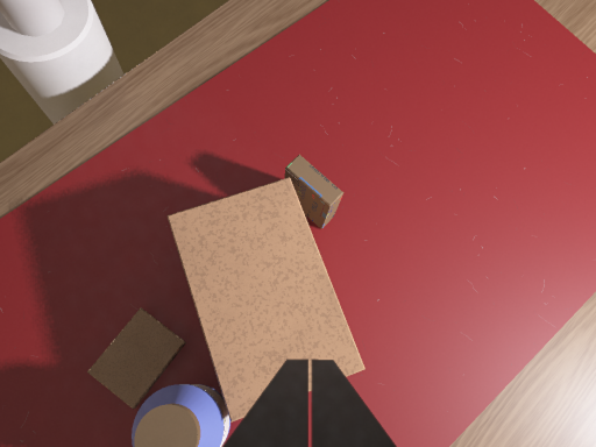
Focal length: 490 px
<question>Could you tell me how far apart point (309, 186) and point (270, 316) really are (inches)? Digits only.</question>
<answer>4</answer>
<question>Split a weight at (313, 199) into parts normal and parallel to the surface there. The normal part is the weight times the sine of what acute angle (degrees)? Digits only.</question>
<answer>1</answer>
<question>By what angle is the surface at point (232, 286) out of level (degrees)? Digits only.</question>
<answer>0</answer>
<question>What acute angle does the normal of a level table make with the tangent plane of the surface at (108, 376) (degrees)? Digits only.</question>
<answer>90</answer>
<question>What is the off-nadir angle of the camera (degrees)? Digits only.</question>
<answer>18</answer>
